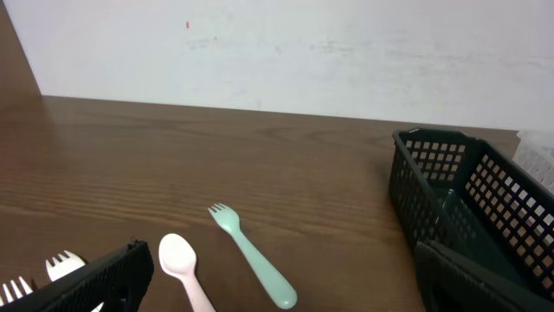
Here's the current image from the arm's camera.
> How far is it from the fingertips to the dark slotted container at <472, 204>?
37.2 cm
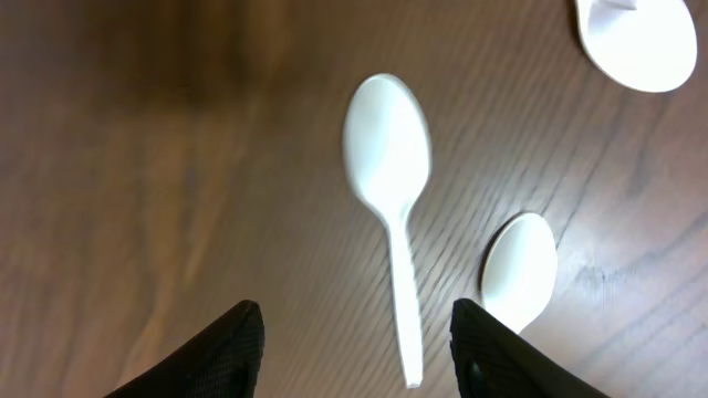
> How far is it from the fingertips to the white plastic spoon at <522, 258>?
12.2 cm
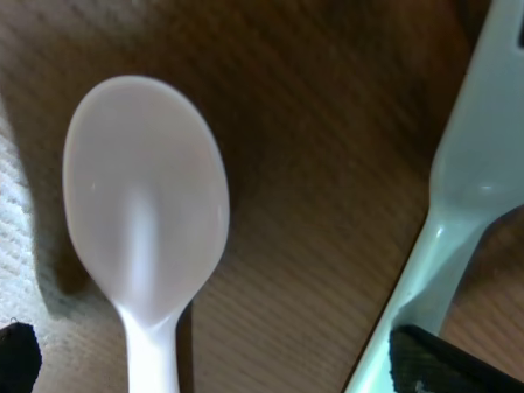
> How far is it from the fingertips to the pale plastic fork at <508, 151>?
7.6 cm
